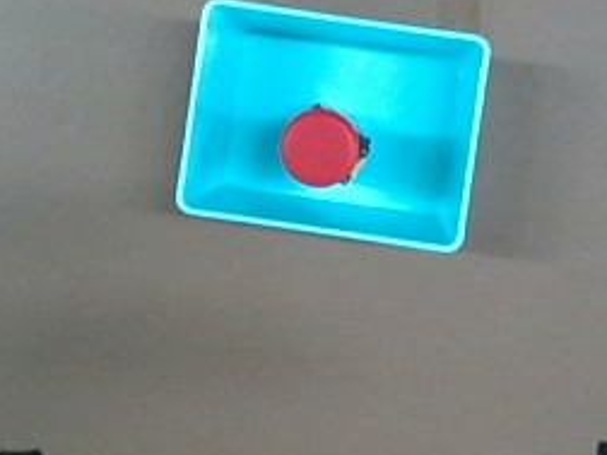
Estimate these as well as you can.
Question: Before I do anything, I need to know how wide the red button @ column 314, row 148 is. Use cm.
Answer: 4.0

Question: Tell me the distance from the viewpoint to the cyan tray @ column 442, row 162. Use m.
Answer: 0.535

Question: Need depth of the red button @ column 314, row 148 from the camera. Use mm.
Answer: 459

